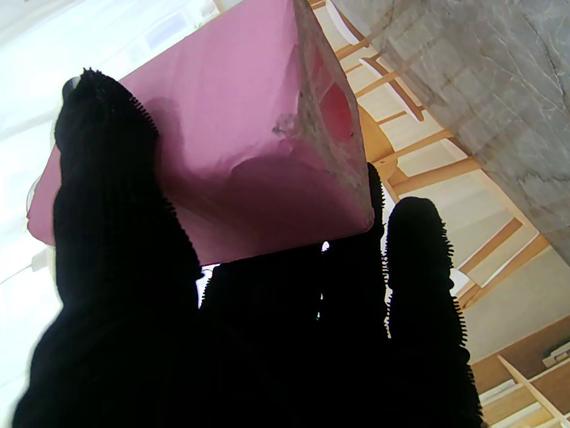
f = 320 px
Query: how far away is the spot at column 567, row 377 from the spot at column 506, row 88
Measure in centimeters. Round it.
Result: Measured in 3D, the distance from the spot at column 506, row 88 to the spot at column 567, row 377 is 28 cm.
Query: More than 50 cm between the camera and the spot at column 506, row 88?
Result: No
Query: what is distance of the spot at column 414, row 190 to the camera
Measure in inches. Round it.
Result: Looking through the camera, the spot at column 414, row 190 is about 16 in away.
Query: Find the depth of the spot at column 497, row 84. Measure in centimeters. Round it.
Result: Along the camera's viewing axis, the spot at column 497, row 84 is 27 cm out.
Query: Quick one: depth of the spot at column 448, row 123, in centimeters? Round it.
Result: Seen from the camera, the spot at column 448, row 123 lies at a depth of 43 cm.
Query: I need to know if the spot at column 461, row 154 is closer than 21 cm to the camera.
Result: No
